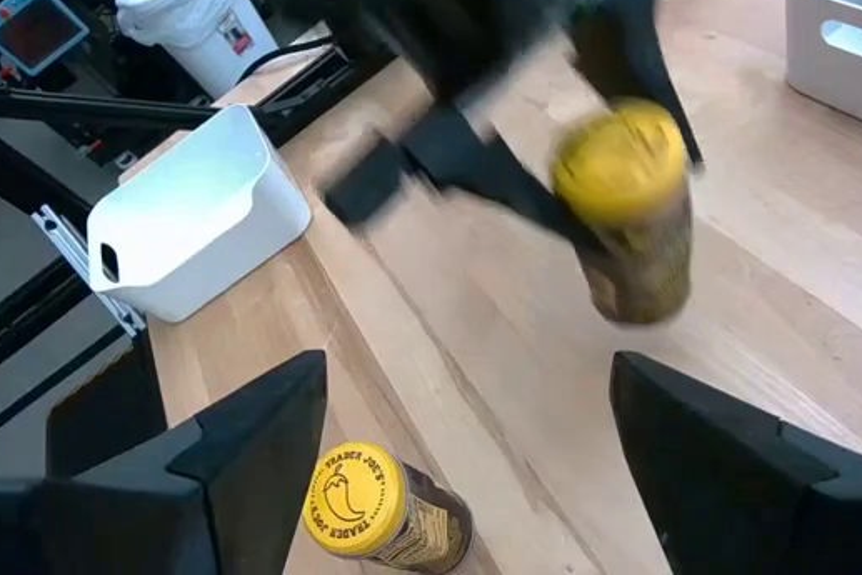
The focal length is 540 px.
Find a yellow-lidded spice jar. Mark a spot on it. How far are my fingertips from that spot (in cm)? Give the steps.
Where the fingertips would meet: pixel (468, 369), depth ≈ 10.9 cm
Yellow-lidded spice jar: pixel (621, 182), depth ≈ 19.3 cm
Forward = object depth − fingertip depth = 19.3 − 10.9 = 8.4 cm
Right of the fingertips ≈ 6.3 cm
Down from the fingertips ≈ -5.2 cm
Straight-line distance = √(forward² + right² + down²) = √(8.4² + 6.3² + (-5.2)²) = 11.7 cm
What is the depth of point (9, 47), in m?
2.078
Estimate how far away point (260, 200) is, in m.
0.463
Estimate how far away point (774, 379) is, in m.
0.291
